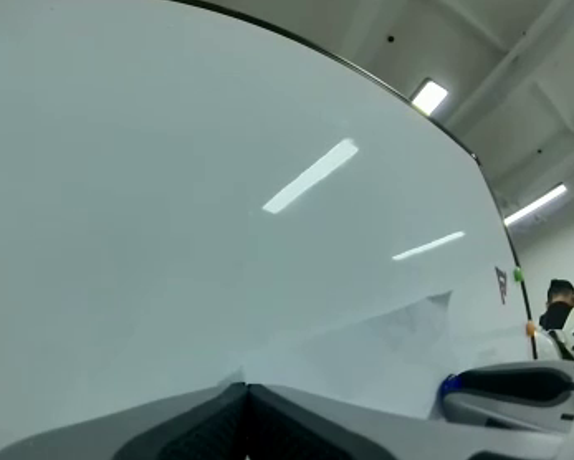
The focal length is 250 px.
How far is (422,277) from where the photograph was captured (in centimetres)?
21.8

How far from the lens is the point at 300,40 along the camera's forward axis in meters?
0.342

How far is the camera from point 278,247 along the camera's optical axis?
0.153 m

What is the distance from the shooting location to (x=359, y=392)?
13.5 centimetres

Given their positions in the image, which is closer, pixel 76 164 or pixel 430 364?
pixel 76 164

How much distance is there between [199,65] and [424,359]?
1.050 feet

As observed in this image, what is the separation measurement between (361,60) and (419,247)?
268.8cm

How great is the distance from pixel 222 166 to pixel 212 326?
10.3cm

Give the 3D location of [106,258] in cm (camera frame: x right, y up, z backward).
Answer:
(-8.7, -1.2, -10.1)

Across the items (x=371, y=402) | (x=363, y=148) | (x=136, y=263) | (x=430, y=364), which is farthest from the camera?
(x=363, y=148)

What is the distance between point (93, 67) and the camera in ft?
0.490

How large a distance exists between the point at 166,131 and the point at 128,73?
0.248 ft

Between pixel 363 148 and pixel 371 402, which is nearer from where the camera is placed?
pixel 371 402

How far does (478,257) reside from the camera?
12.42 inches

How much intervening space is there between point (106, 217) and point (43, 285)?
0.153ft

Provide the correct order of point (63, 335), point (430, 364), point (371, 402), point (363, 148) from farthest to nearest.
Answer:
1. point (363, 148)
2. point (430, 364)
3. point (371, 402)
4. point (63, 335)

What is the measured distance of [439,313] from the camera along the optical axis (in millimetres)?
210

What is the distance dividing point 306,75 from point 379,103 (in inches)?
5.35

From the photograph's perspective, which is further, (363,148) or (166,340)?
(363,148)

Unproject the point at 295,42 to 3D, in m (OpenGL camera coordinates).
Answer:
(0.020, 0.280, -0.336)

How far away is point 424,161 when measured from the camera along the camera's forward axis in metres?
0.346

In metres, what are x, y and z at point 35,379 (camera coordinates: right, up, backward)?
(-0.105, -0.062, -0.061)

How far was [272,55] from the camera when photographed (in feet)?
0.915
